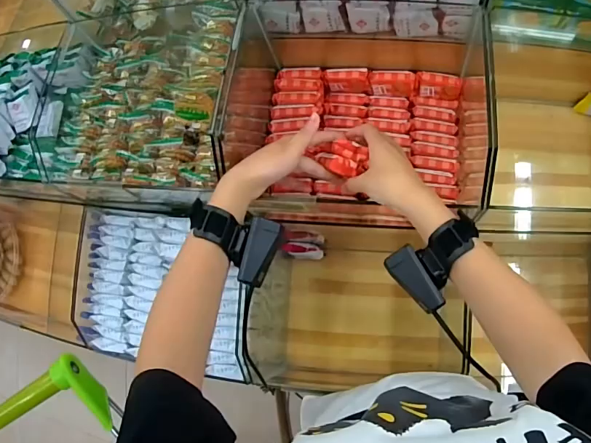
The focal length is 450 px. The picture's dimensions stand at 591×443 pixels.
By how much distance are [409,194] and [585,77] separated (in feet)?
1.67

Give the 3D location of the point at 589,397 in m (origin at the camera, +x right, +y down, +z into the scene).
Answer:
(0.198, 0.133, 0.248)

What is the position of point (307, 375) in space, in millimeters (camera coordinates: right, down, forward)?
(14, 291, 816)

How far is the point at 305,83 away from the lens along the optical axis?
2.077ft

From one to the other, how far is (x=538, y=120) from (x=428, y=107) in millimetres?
205

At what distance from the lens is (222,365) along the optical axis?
0.64 meters

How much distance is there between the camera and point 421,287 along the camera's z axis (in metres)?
0.41

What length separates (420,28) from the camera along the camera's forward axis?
51.9 centimetres

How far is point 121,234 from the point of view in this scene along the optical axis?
0.70 m

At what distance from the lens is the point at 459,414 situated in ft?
1.03

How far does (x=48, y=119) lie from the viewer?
25.23 inches

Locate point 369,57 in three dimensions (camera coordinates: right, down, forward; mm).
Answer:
(108, -251, 644)

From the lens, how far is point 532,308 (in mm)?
332

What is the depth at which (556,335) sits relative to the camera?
31.1 cm
